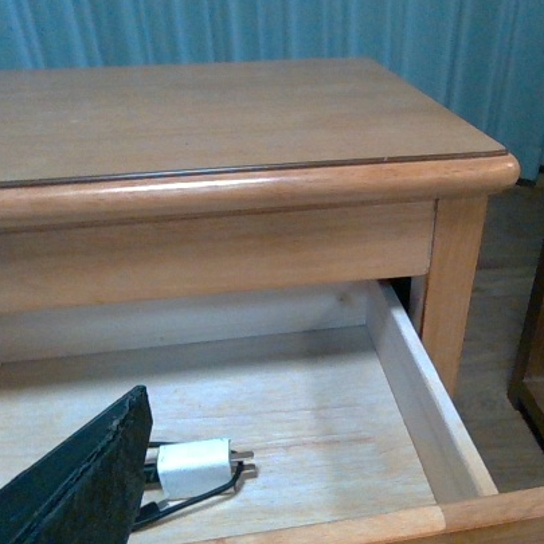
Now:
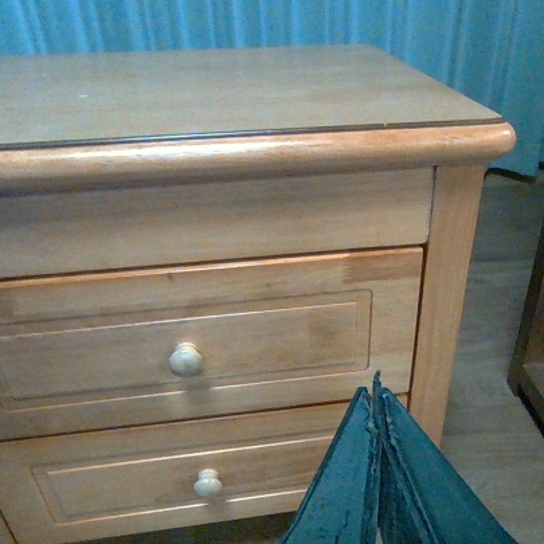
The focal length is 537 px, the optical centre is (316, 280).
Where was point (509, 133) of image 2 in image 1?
[513, 166]
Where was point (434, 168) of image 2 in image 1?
[436, 201]
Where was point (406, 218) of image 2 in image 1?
[406, 250]
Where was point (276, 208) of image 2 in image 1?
[273, 243]
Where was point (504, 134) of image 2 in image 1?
[508, 167]
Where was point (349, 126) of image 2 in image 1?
[349, 160]
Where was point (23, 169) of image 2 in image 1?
[12, 208]
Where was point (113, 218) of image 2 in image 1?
[105, 254]
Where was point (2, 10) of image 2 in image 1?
out of view
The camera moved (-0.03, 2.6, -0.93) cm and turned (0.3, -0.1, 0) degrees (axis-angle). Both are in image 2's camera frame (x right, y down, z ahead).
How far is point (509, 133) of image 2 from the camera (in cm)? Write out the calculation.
Same point in image 1: (513, 166)
Lens distortion: small
With the camera's turn undone = (513, 166) rotated by (-0.3, 0.1, 0) degrees = (514, 169)
Disparity in y = 169 - 133 = 36 px
Pixels from centre = 169 - 280 = -111 px
Depth = (focal length * move down - pixels from centre * move ahead) / disparity = (537 * 2.6 - (-111) * (-0.93)) / 36 = (1396.2 - 103.23) / 36 = 1292.97 / 36 = 35.9 cm
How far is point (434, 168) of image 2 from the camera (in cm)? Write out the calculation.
Same point in image 1: (436, 201)
Lens distortion: small
With the camera's turn undone = (436, 201) rotated by (-0.3, 0.1, 0) degrees = (437, 204)
Disparity in y = 204 - 168 = 36 px
Pixels from centre = 204 - 280 = -76 px
Depth = (focal length * move down - pixels from centre * move ahead) / disparity = (537 * 2.6 - (-76) * (-0.93)) / 36 = (1396.2 - 70.68) / 36 = 1325.52 / 36 = 36.8 cm
